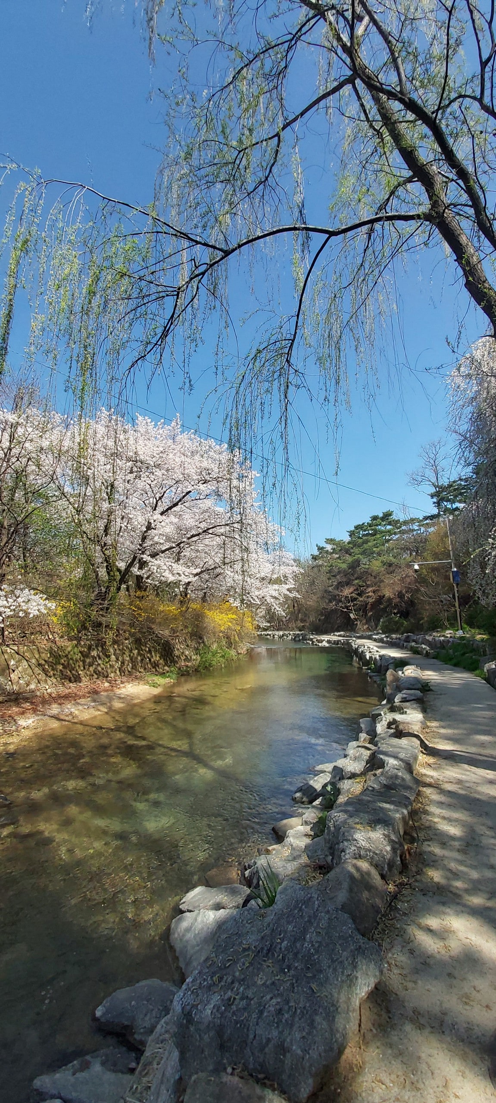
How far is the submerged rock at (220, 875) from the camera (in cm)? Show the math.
Endpoints: (205, 877), (240, 872)
Physical size ≈ 28.7 cm
Size in the image = √((240 − 205)² + (877 − 872)²) = 35 px
Focal length ≈ 440 px
Distance = focal length × physical size ÷ size in the image = 440 × 28.7 ÷ 35 = 360.8 cm
